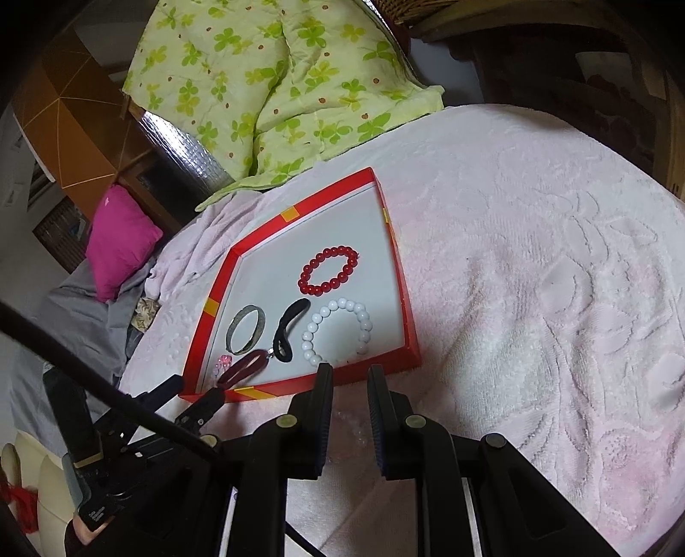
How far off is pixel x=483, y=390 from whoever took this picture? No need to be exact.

5 inches

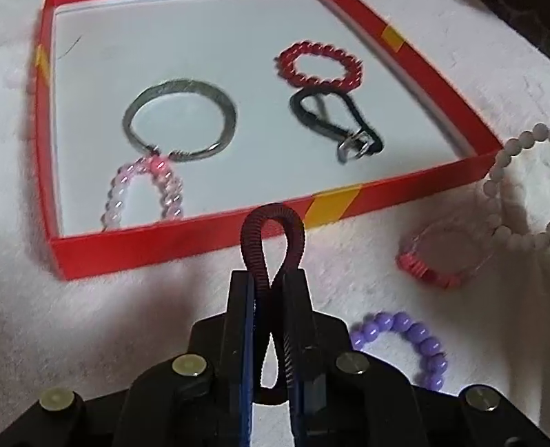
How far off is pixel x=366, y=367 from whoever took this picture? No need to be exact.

3 inches

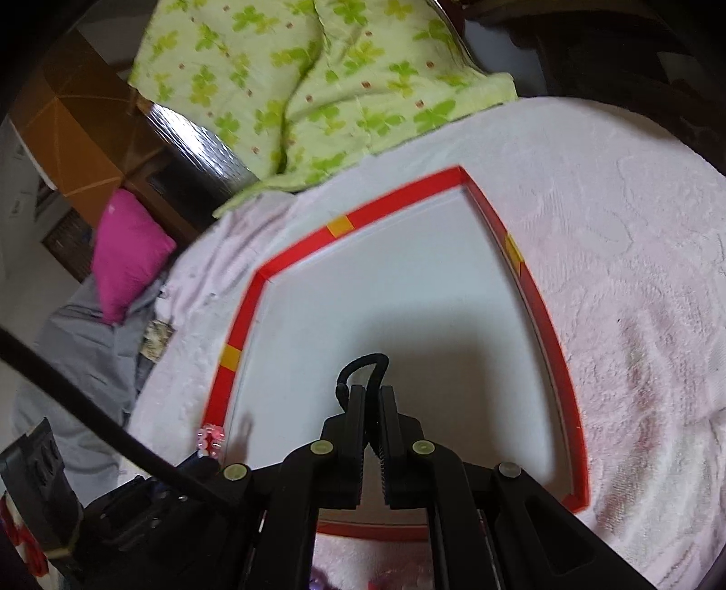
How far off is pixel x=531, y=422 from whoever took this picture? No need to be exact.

4 inches

